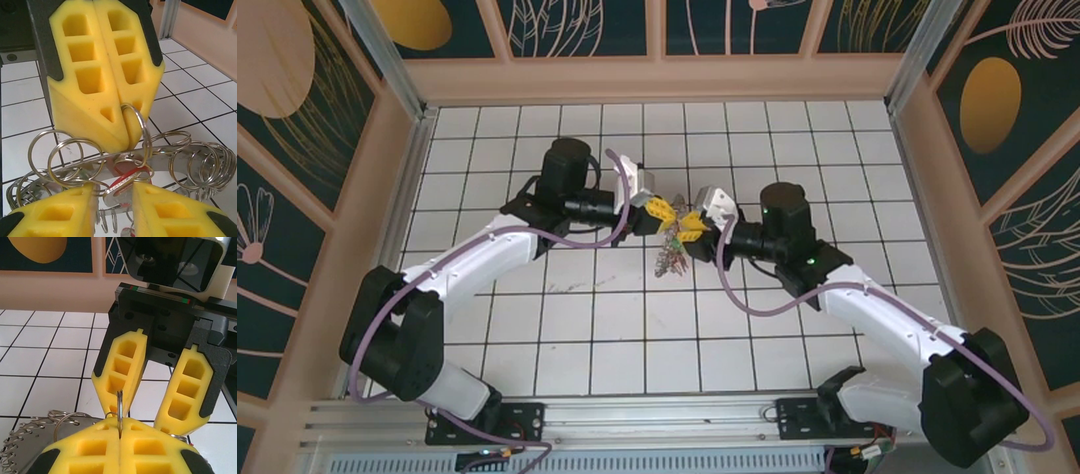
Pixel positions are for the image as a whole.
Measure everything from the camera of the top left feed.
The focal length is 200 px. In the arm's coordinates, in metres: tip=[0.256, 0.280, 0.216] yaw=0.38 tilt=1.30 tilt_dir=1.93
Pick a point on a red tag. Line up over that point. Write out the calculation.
Red tag: at (126, 173)
Going straight down, the gripper lands at: (114, 192)
Error right in the picture ≈ 0.005 m
Error up in the picture ≈ 0.005 m
Picture right, in the arm's axes = (cos(yaw), sin(yaw)) = (cos(0.38), sin(0.38)) = (0.929, 0.371)
Picture up, in the arm's axes = (-sin(yaw), cos(yaw)) = (-0.371, 0.929)
Move = error right × picture right + error up × picture up = 0.005 × (0.929, 0.371) + 0.005 × (-0.371, 0.929) = (0.003, 0.007) m
Target = tip + move = (0.256, 0.280) + (0.003, 0.007) = (0.259, 0.287) m
Length of the move = √(0.003² + 0.007²) = 0.008 m
Already lined up (within 0.02 m)? 0.008 < 0.02, so yes
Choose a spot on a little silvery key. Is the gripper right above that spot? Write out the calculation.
Little silvery key: at (119, 185)
Going straight down, the gripper lands at: (114, 192)
Error right in the picture ≈ 0.003 m
Error up in the picture ≈ 0.002 m
Picture right, in the arm's axes = (cos(yaw), sin(yaw)) = (cos(0.38), sin(0.38)) = (0.929, 0.371)
Picture up, in the arm's axes = (-sin(yaw), cos(yaw)) = (-0.371, 0.929)
Move = error right × picture right + error up × picture up = 0.003 × (0.929, 0.371) + 0.002 × (-0.371, 0.929) = (0.002, 0.003) m
Target = tip + move = (0.256, 0.280) + (0.002, 0.003) = (0.258, 0.283) m
Length of the move = √(0.002² + 0.003²) = 0.004 m
Lined up (within 0.02 m)? 0.004 < 0.02, so yes
